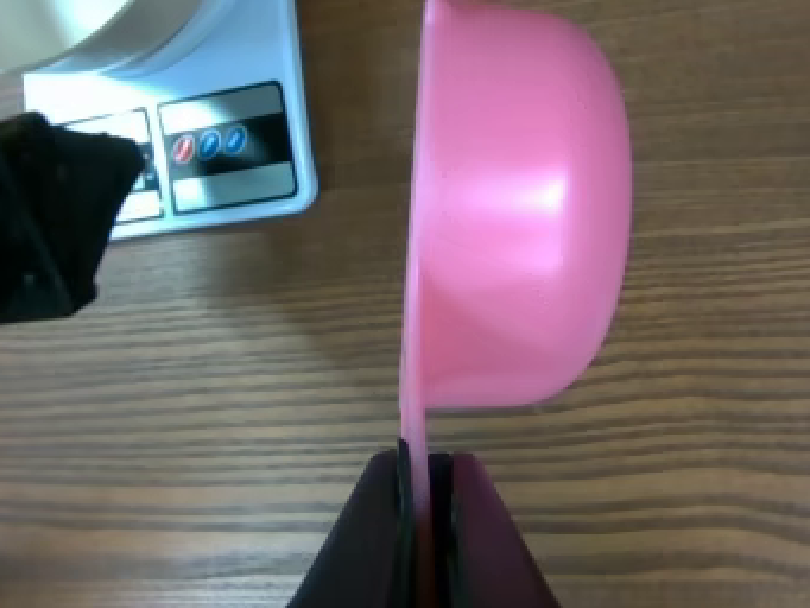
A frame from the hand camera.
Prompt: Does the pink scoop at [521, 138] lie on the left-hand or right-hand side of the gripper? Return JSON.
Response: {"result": "right"}

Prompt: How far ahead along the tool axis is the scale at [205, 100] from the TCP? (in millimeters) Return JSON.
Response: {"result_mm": 286}

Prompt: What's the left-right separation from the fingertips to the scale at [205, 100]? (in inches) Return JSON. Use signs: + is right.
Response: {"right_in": -4.3}

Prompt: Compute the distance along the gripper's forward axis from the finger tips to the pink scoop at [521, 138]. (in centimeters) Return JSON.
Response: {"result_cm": 2.0}

